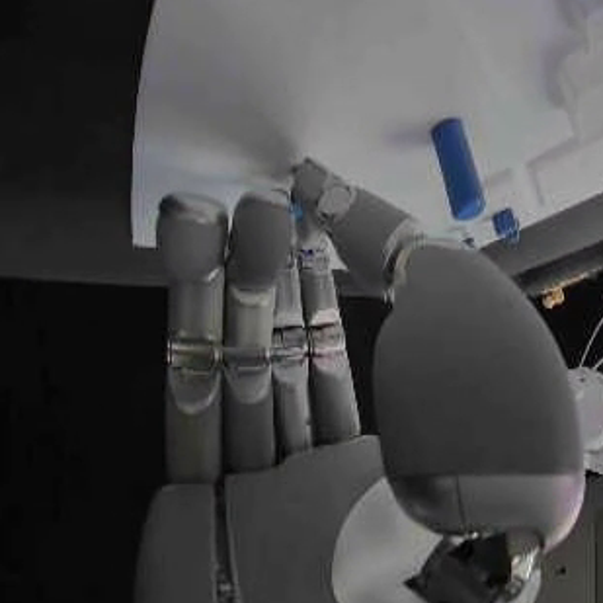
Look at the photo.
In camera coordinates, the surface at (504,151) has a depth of 12.7cm.
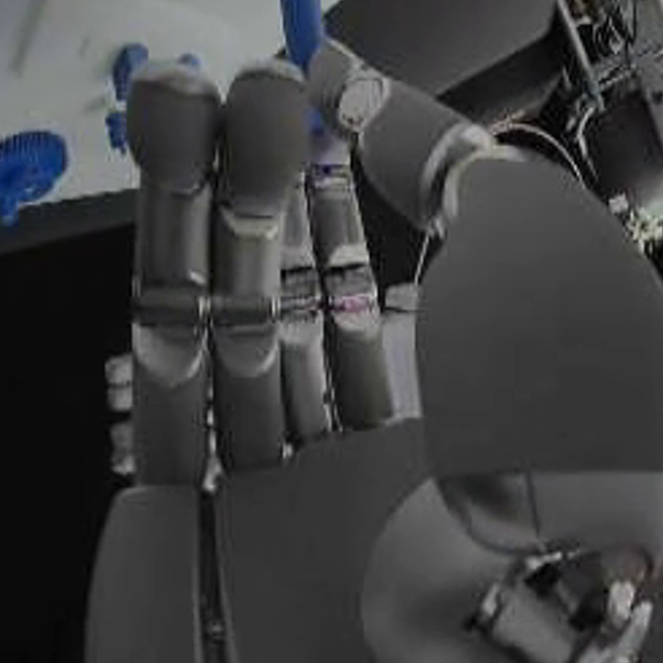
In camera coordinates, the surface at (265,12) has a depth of 18.1cm.
